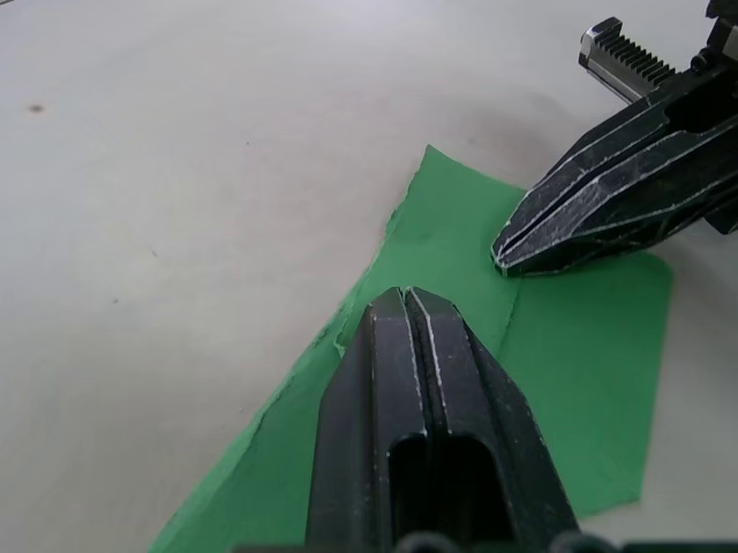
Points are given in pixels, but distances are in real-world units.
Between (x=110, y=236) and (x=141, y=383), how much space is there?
4.8cm

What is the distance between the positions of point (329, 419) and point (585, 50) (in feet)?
0.577

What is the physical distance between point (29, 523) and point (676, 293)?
16.8cm

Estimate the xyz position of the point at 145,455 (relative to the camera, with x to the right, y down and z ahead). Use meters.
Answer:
(-0.046, 0.037, 0.093)

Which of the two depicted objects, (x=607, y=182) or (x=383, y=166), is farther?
(x=383, y=166)

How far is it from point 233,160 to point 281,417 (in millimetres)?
92

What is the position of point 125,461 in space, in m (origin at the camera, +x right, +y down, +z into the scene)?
(-0.050, 0.038, 0.092)

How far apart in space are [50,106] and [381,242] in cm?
13.4

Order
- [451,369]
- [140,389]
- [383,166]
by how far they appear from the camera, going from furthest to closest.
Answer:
[383,166] → [140,389] → [451,369]

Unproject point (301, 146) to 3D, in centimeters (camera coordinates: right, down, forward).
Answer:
(-2.4, -4.5, 16.0)

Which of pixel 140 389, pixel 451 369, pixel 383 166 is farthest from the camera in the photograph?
pixel 383 166

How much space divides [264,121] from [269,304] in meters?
0.082

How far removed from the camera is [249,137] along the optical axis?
0.160 m

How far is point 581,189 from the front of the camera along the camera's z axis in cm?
11.3

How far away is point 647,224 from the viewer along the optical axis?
108 mm

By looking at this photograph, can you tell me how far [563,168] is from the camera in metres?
0.125

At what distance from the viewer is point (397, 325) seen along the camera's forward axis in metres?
0.073

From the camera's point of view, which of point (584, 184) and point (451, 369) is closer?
point (451, 369)

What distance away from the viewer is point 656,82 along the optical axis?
14.4cm

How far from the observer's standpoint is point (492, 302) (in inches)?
4.66

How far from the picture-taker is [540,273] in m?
0.123

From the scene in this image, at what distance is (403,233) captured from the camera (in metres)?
0.135
